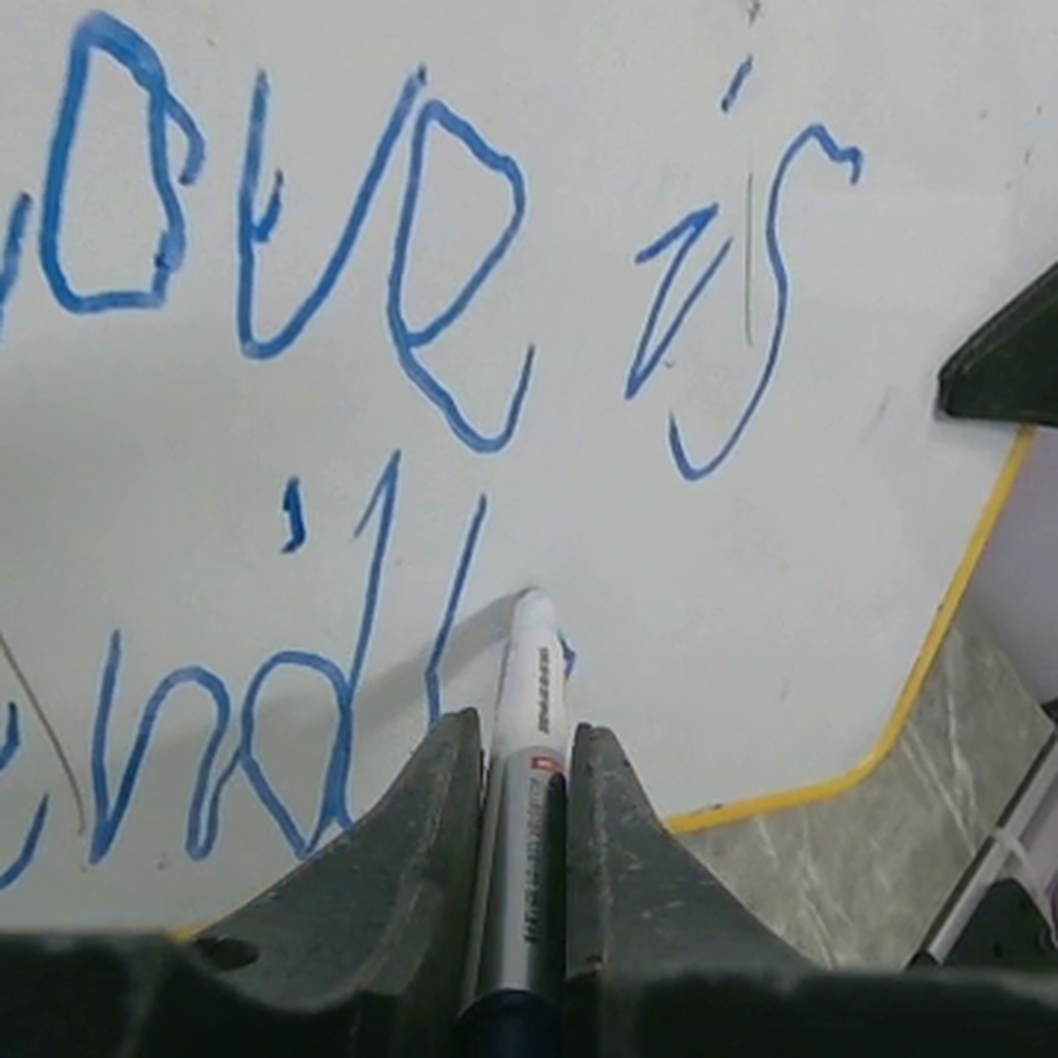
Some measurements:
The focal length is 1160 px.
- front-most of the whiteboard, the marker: The marker
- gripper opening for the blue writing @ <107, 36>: 1.7 centimetres
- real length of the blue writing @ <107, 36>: 3.4 centimetres
